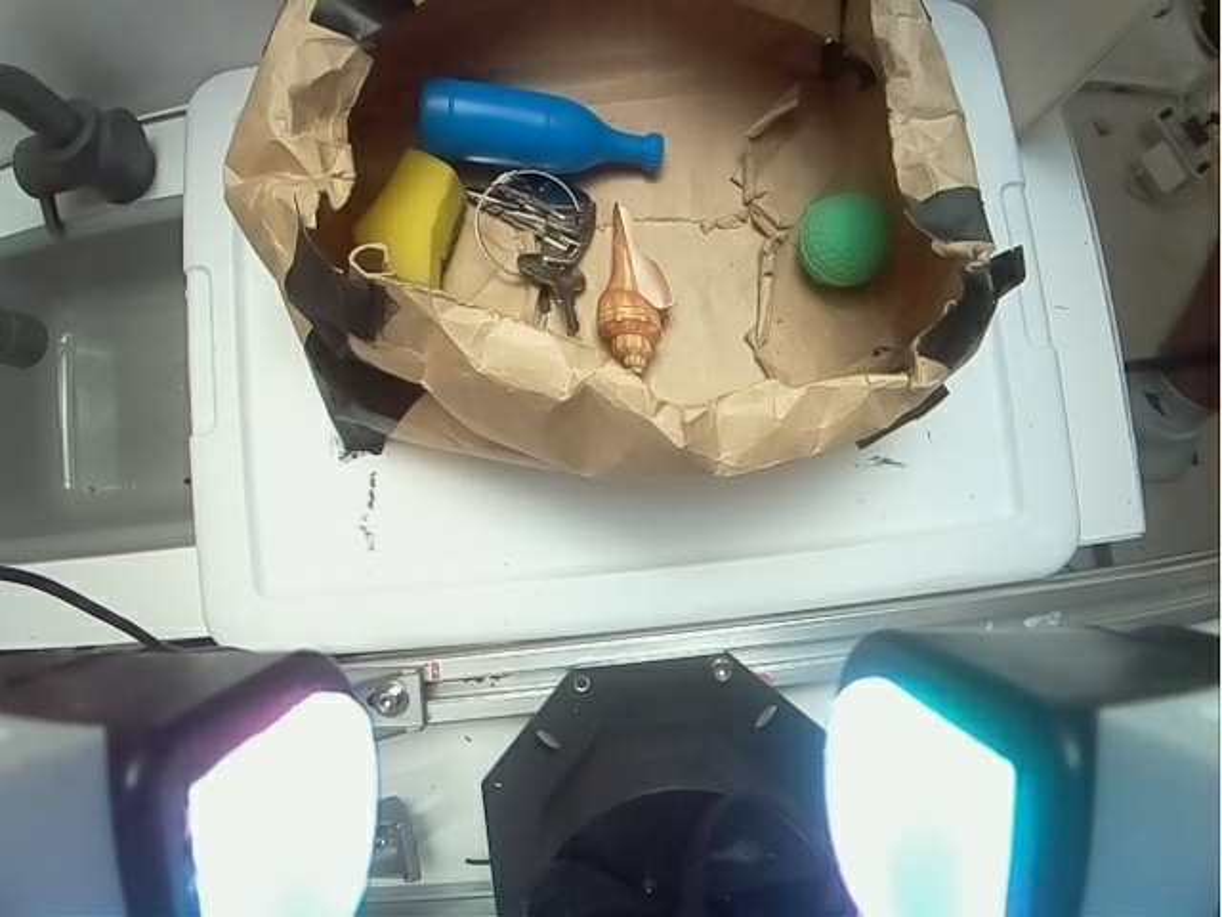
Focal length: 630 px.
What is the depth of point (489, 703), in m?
0.281
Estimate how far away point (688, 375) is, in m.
0.289
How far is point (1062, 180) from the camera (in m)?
0.298
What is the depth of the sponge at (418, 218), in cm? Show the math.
Real size ≈ 3.7 cm
Edges: (380, 193), (453, 242)
Apparent size = √((453 − 380)² + (242 − 193)²) = 88 px
Depth = focal length × real size ÷ apparent size = 630 × 3.7 ÷ 88 = 26.5 cm
